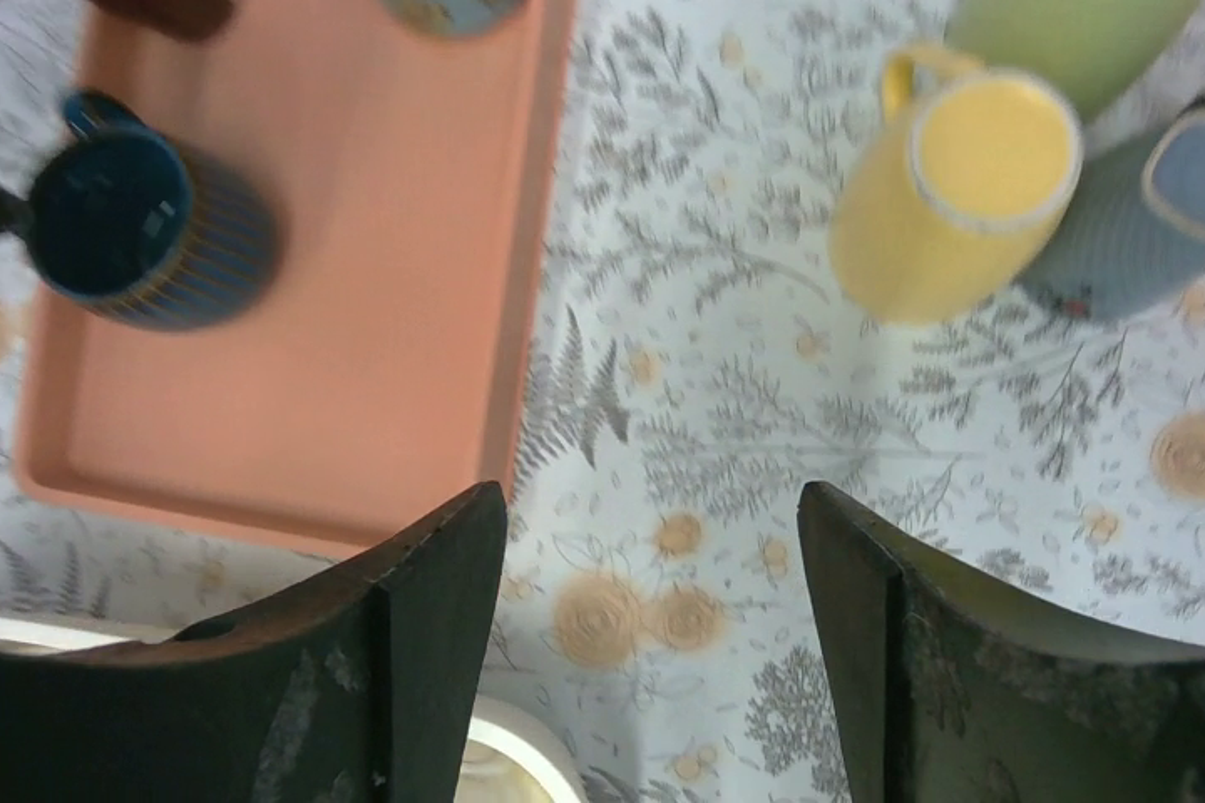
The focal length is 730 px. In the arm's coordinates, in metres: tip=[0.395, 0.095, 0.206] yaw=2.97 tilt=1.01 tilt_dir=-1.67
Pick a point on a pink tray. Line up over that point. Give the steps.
Pink tray: at (285, 427)
Spot straight below the gripper: (701, 502)
Error right in the picture ~ -0.198 m
Error up in the picture ~ 0.036 m
Picture right, in the arm's axes = (cos(yaw), sin(yaw)) = (cos(2.97), sin(2.97)) = (-0.985, 0.171)
Picture up, in the arm's axes = (-sin(yaw), cos(yaw)) = (-0.171, -0.985)
Move = error right * picture right + error up * picture up = -0.198 * (-0.985, 0.171) + 0.036 * (-0.171, -0.985) = (0.189, -0.069) m
Target = tip + move = (0.395, 0.095) + (0.189, -0.069) = (0.584, 0.026) m
Distance to move = sqrt(0.189**2 + (-0.069)**2) = 0.201 m
Already lined up (within 0.02 m)? 0.201 >= 0.02, so no
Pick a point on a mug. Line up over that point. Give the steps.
Mug: at (959, 188)
Spot straight below the gripper: (701, 502)
Error right in the picture ~ 0.092 m
Error up in the picture ~ 0.101 m
Picture right, in the arm's axes = (cos(yaw), sin(yaw)) = (cos(2.97), sin(2.97)) = (-0.985, 0.171)
Picture up, in the arm's axes = (-sin(yaw), cos(yaw)) = (-0.171, -0.985)
Move = error right * picture right + error up * picture up = 0.092 * (-0.985, 0.171) + 0.101 * (-0.171, -0.985) = (-0.108, -0.084) m
Target = tip + move = (0.395, 0.095) + (-0.108, -0.084) = (0.287, 0.011) m
Distance to move = sqrt((-0.108)**2 + (-0.084)**2) = 0.137 m
Already lined up (within 0.02 m)? 0.137 >= 0.02, so no
